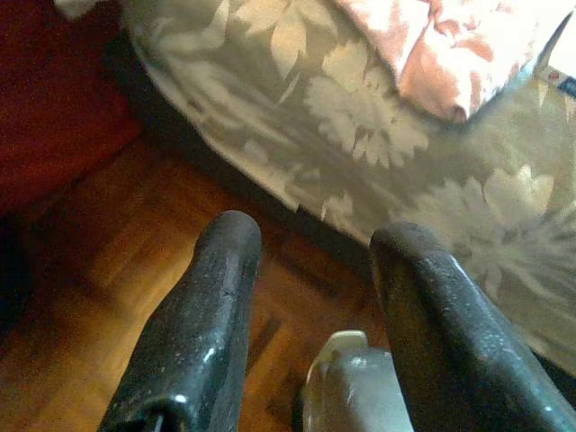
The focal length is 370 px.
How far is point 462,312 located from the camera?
2.37 inches

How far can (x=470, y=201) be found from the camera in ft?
0.990

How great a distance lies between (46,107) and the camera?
51.4 cm

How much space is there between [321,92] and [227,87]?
0.357ft

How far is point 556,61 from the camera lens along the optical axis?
0.244 m

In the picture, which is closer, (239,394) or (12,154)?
(239,394)

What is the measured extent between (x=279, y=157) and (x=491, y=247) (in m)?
0.236

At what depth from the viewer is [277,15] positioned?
27.8cm

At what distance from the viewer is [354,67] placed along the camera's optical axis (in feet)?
0.891

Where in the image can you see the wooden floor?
(107, 296)

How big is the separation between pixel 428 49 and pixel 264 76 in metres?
0.136

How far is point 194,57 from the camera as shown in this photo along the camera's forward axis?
0.340m

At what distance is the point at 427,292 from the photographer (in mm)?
66

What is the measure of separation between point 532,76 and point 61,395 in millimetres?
726

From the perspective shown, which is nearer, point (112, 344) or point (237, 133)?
point (237, 133)

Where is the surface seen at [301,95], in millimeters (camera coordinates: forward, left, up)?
(306, -7, 103)

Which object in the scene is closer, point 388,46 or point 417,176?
point 388,46

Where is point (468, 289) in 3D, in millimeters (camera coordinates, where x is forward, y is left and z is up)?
(65, -31, -13)
